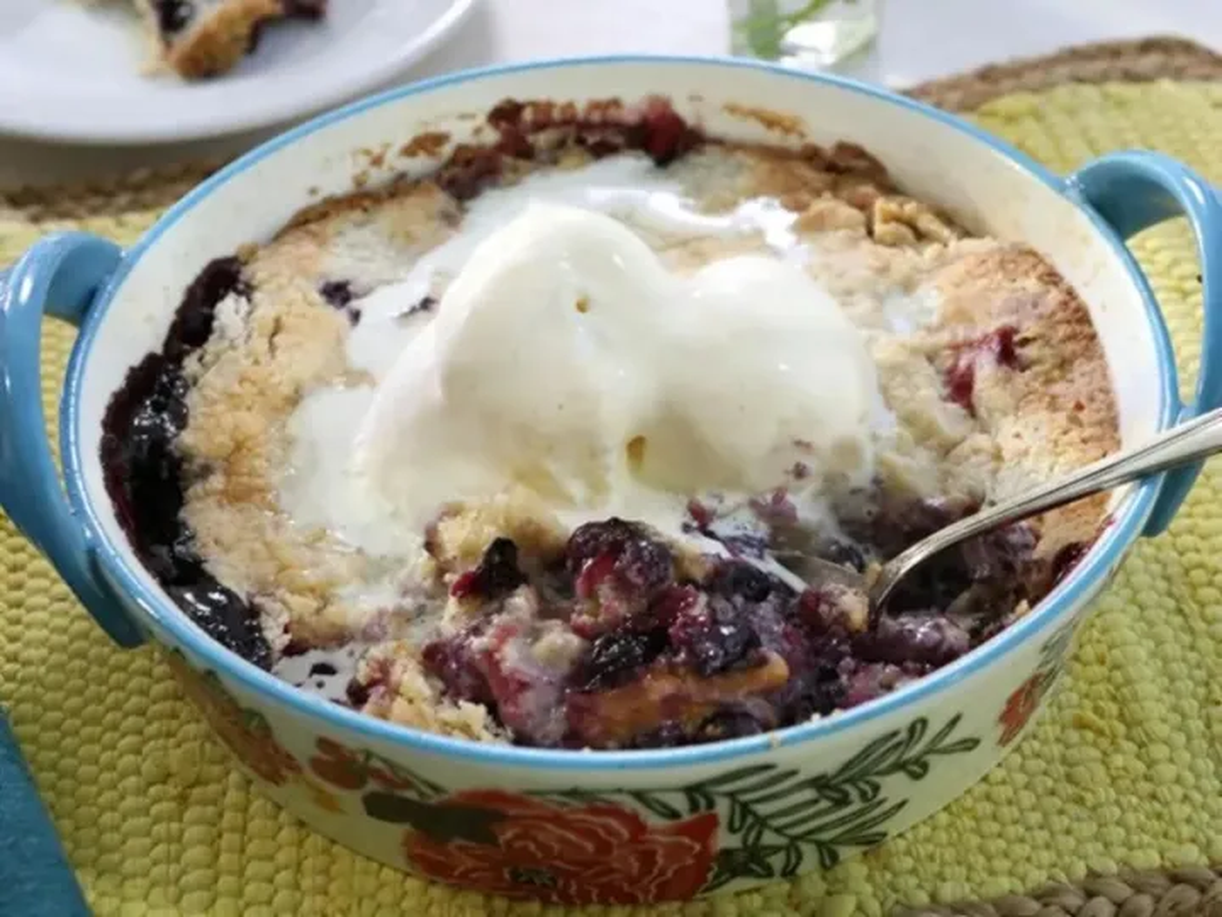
Q: Work out how far the dump cake located at (605,433) is from the camera's viewpoint. In inches, please. Round it. Write numbers in words.
A: nineteen inches
Q: From this vantage point, how far off is the blue rim of dish located at (603,759)? In inches, please. Round it. Write numbers in words.
A: sixteen inches
Q: Checking: how far is the blue rim of dish located at (603,759) from the dump cake located at (605,433)? In inches, please. Round it. Write numbers in words.
A: four inches
Q: What's the z-distance of the spot at (491,641) from the camera? In inches, please. Round it. Write numbers in words.
A: eighteen inches
